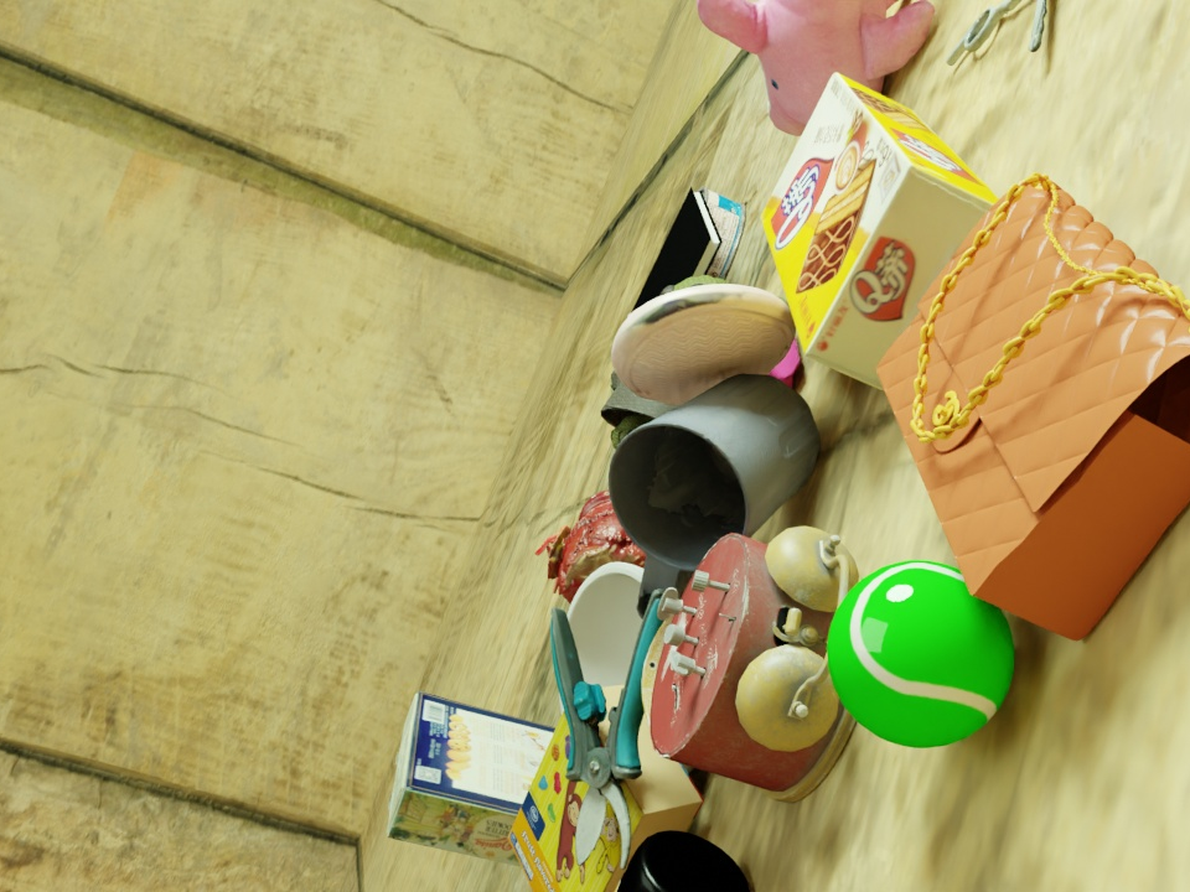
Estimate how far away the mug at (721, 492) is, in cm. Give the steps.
Edges: (622, 528), (810, 412)
Actual size ≈ 12.5 cm
Size in the image = sqrt((810 - 622)^2 + (528 - 412)^2) = 221 px
Focal length ≈ 1140 px
Distance = focal length * actual size / size in the image = 1140 * 12.5 / 221 = 64.5 cm
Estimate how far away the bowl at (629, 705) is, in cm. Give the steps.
Edges: (580, 603), (580, 780)
Actual size ≈ 10.9 cm
Size in the image = 780 - 603 = 177 px
Distance = focal length * actual size / size in the image = 1140 * 10.9 / 177 = 70.2 cm
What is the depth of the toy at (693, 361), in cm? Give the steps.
Edges: (603, 409), (793, 332)
Actual size ≈ 15.7 cm
Size in the image = sqrt((793 - 603)^2 + (409 - 332)^2) = 205 px
Distance = focal length * actual size / size in the image = 1140 * 15.7 / 205 = 87.3 cm
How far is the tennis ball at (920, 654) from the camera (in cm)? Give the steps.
Edges: (826, 654), (1014, 654)
Actual size ≈ 6.6 cm
Size in the image = 1014 - 826 = 188 px
Distance = focal length * actual size / size in the image = 1140 * 6.6 / 188 = 40.0 cm
